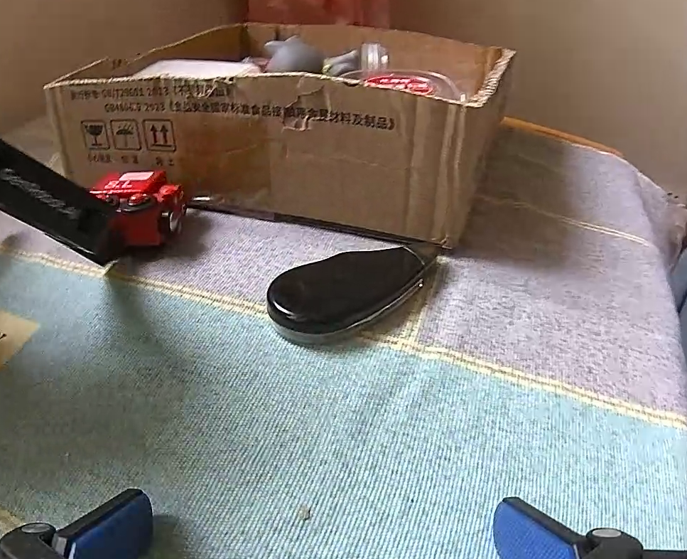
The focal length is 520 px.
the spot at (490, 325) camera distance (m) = 0.220
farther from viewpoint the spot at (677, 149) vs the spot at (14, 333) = spot at (677, 149)
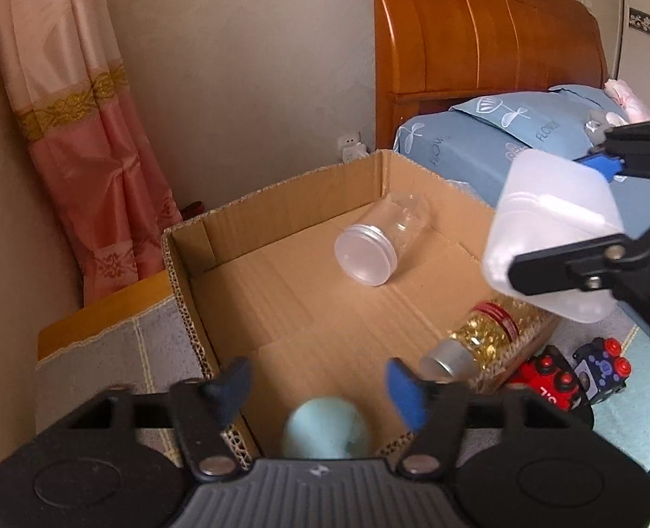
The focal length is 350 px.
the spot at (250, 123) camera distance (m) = 0.934
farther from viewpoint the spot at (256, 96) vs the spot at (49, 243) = spot at (256, 96)
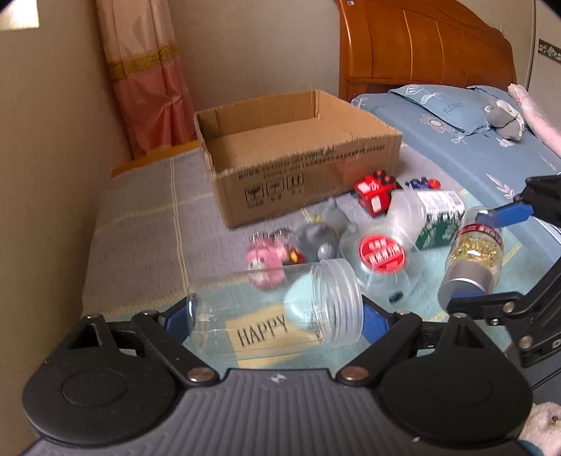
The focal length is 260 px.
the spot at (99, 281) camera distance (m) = 0.254
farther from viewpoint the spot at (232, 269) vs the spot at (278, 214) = spot at (278, 214)
